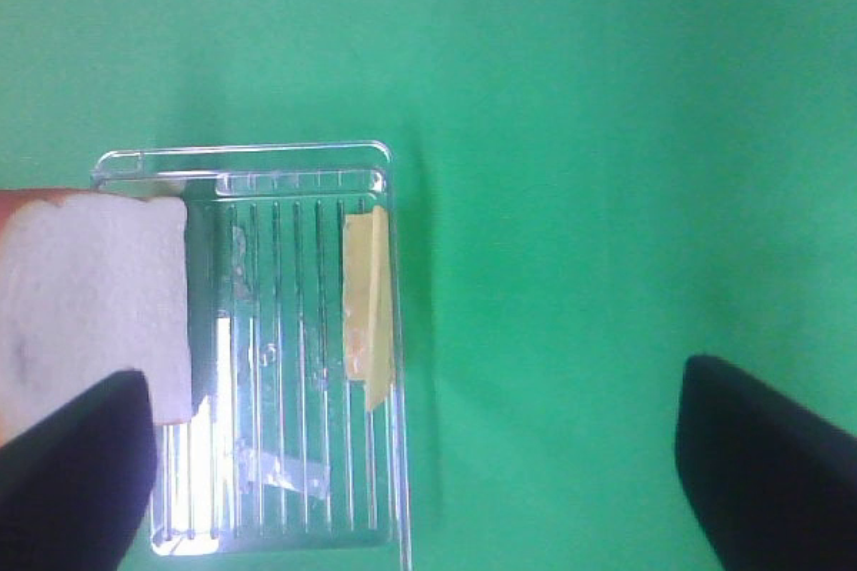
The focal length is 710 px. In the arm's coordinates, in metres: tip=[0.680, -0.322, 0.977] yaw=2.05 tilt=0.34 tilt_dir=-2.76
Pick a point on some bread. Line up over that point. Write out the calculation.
Bread: pixel (79, 304)
Going straight down, the gripper lands at: (381, 282)
Error right in the picture ~ -0.111 m
Error up in the picture ~ -0.001 m
Picture right, in the arm's axes = (cos(yaw), sin(yaw)) = (cos(2.05), sin(2.05)) = (-0.461, 0.887)
Picture up, in the arm's axes = (-sin(yaw), cos(yaw)) = (-0.887, -0.461)
Move = error right * picture right + error up * picture up = -0.111 * (-0.461, 0.887) + (-0.001) * (-0.887, -0.461) = (0.052, -0.098) m
Goal = tip + move = (0.680, -0.322) + (0.052, -0.098) = (0.732, -0.420) m
Length of the move = sqrt(0.052**2 + (-0.098)**2) = 0.111 m
Lined up before moving (within 0.02 m)? 0.111 >= 0.02, so no
